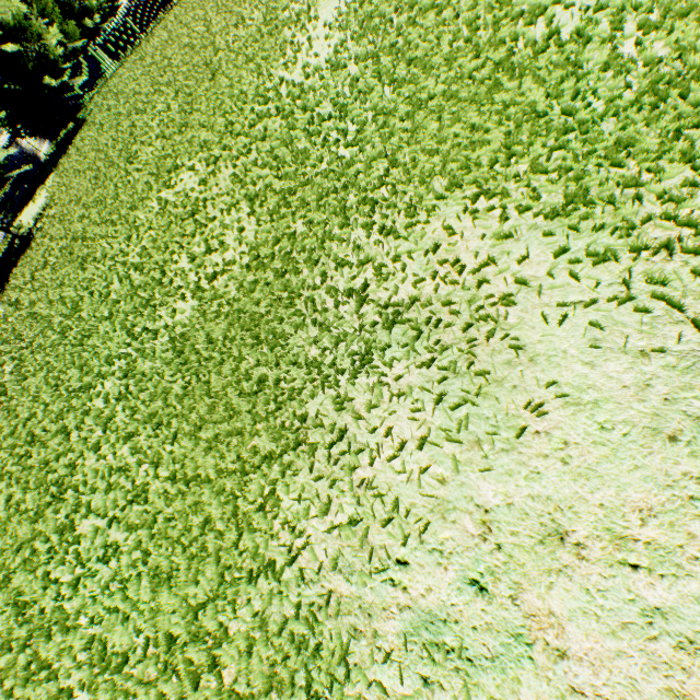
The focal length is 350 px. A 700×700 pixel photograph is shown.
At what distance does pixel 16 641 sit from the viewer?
12.1ft

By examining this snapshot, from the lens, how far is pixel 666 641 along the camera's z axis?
4.97 ft

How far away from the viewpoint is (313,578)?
2.41 metres

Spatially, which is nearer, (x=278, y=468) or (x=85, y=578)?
(x=278, y=468)

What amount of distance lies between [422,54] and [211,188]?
3772 millimetres

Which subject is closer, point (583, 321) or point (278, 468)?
point (583, 321)

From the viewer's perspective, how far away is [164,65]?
1249cm

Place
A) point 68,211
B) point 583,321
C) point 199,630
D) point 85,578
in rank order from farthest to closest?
point 68,211 → point 85,578 → point 199,630 → point 583,321

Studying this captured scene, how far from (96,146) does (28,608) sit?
15120 mm

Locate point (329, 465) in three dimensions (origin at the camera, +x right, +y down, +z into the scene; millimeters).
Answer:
(-154, 878, 2664)

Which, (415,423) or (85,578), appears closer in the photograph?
(415,423)

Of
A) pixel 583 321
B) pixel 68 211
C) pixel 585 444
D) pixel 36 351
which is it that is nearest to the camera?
pixel 585 444

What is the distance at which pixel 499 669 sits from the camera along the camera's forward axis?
68.8 inches

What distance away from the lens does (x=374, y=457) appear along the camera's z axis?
2512 mm

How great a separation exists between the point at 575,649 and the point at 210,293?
4568mm

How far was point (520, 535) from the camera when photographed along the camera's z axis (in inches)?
75.7

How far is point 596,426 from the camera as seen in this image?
195 cm

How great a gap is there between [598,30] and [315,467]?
14.5 feet

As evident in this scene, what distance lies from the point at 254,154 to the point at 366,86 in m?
2.07

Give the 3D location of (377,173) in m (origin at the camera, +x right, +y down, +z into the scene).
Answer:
(0.30, -1.90, 3.77)

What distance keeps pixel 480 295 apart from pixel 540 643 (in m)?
2.02

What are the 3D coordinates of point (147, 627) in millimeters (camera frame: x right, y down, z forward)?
(-1703, 2327, 2938)

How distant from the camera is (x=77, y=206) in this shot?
10461 mm
